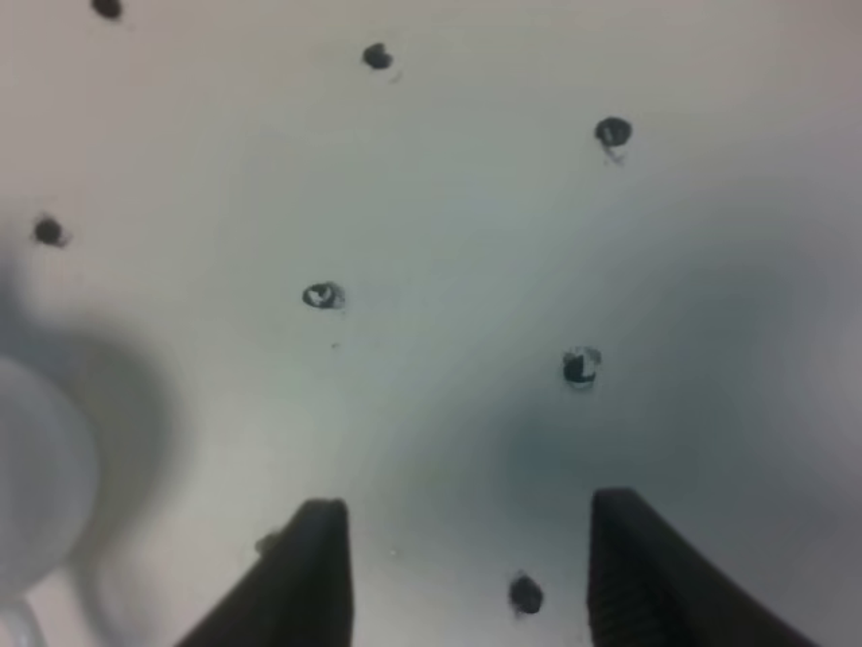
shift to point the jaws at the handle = 119 mm left, 94 mm down.
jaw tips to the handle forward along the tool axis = 85 mm.
